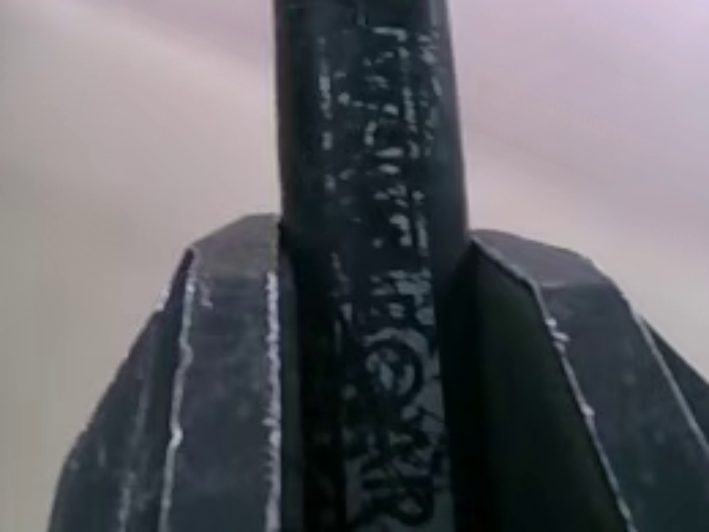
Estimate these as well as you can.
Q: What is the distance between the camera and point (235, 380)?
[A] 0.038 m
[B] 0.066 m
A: B
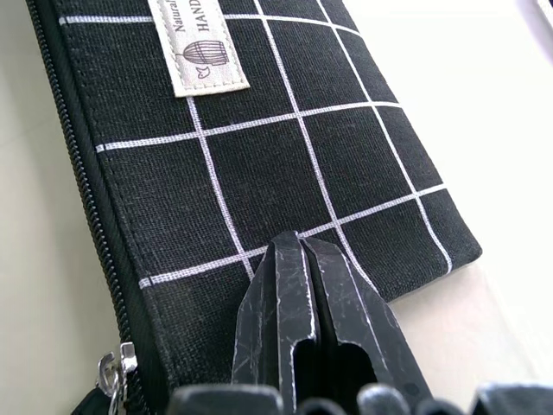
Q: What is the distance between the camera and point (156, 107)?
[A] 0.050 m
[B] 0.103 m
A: B
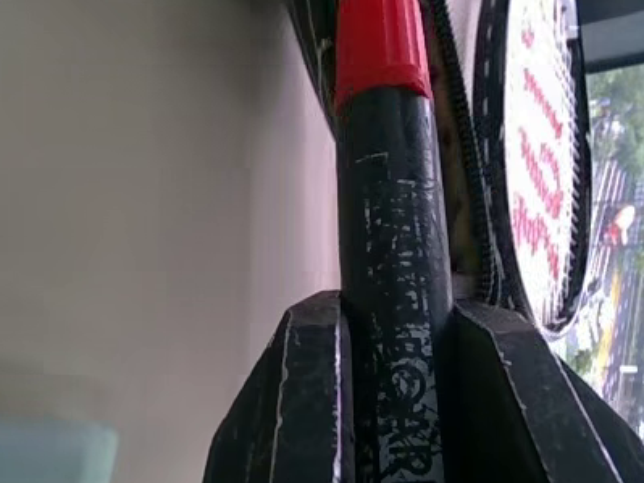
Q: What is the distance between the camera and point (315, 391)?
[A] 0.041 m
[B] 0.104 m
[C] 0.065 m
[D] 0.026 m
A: C
